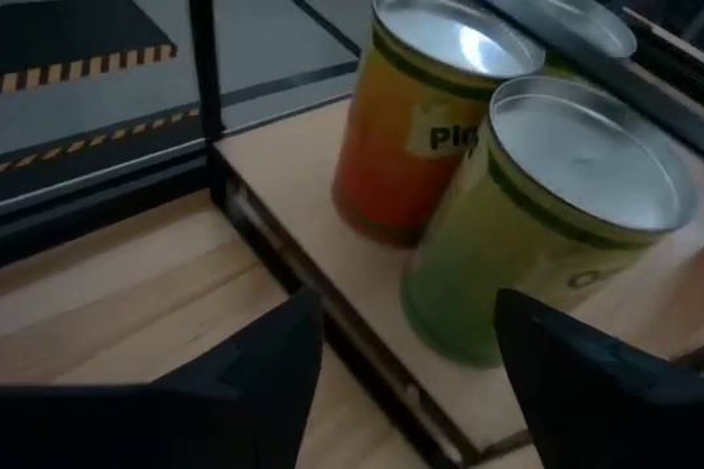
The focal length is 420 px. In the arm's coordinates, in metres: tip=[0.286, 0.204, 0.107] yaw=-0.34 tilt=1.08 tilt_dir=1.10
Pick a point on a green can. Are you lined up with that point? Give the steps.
Green can: pixel (548, 223)
Going straight down, the gripper lands at: (344, 441)
Gap right in the picture ≈ 0.033 m
Gap up in the picture ≈ 0.022 m
Picture right, in the arm's axes = (cos(yaw), sin(yaw)) = (cos(-0.34), sin(-0.34)) = (0.943, -0.333)
Picture up, in the arm's axes = (-sin(yaw), cos(yaw)) = (0.333, 0.943)
Move = gap right * picture right + gap up * picture up = 0.033 * (0.943, -0.333) + 0.022 * (0.333, 0.943) = (0.038, 0.010) m
Target = tip + move = (0.286, 0.204) + (0.038, 0.010) = (0.324, 0.214) m
Distance to move = sqrt(0.038^2 + 0.010^2) = 0.039 m
Lined up (within 0.02 m)? 0.039 >= 0.02, so no
